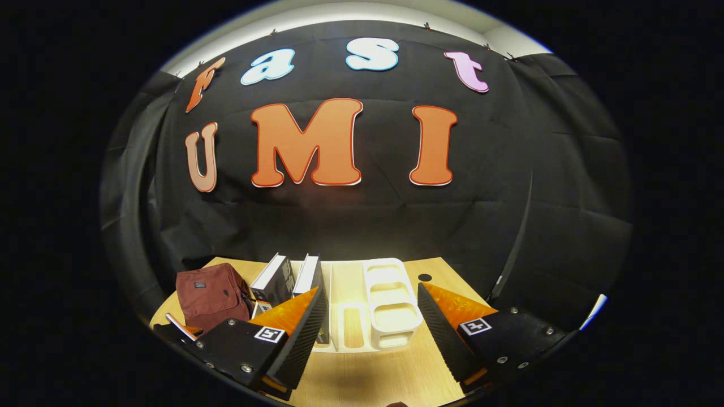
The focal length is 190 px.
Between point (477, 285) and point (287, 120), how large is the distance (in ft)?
4.024

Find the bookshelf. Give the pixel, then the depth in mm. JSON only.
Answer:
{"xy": [384, 305], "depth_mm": 314}

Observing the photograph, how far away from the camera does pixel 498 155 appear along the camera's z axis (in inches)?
22.24

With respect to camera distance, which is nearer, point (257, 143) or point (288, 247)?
point (257, 143)

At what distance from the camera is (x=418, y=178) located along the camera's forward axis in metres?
0.572

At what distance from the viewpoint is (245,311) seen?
33.8cm

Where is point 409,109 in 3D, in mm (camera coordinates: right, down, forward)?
(147, -360, 487)

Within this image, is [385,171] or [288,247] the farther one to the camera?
[288,247]

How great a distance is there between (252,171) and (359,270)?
494 mm

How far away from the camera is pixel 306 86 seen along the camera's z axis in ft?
1.430

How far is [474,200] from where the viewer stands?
626mm

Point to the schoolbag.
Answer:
[209, 294]

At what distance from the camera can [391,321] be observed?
0.278 meters

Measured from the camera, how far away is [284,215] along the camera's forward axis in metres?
0.604

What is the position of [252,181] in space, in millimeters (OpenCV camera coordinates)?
(-380, -106, 532)

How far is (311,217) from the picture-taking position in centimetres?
61.0

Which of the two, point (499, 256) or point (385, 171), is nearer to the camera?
point (385, 171)

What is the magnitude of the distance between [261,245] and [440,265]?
29.70 inches

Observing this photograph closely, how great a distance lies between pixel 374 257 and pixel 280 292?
17.65 inches
